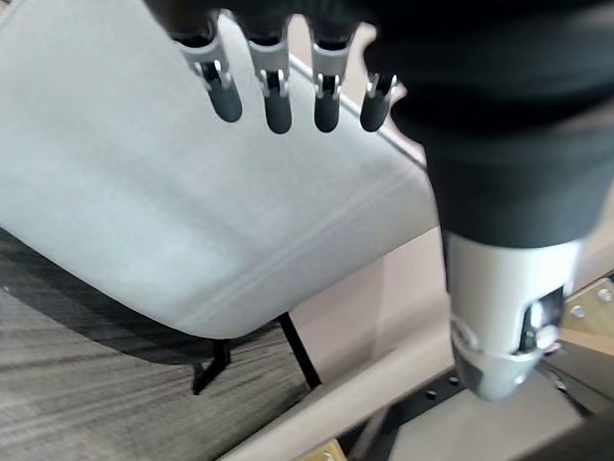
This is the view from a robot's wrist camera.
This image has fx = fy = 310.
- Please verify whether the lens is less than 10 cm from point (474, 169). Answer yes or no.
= Yes
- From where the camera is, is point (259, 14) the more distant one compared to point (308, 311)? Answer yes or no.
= No
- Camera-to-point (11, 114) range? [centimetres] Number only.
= 35.8
